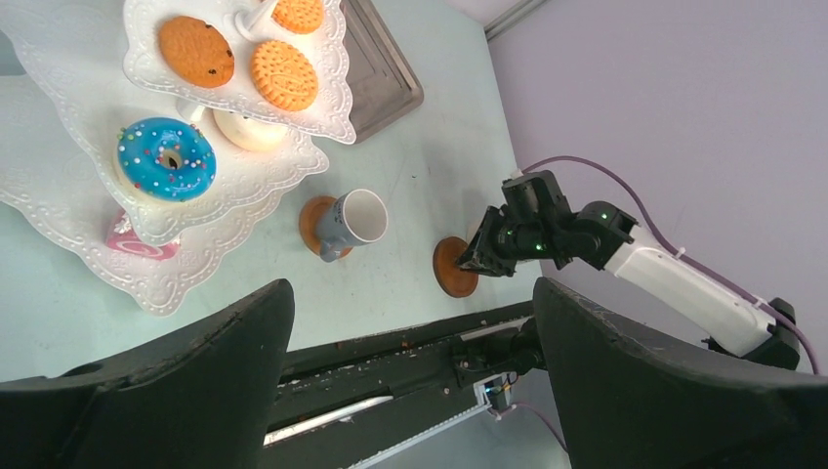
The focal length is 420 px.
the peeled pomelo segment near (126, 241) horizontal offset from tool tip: No peeled pomelo segment visible.
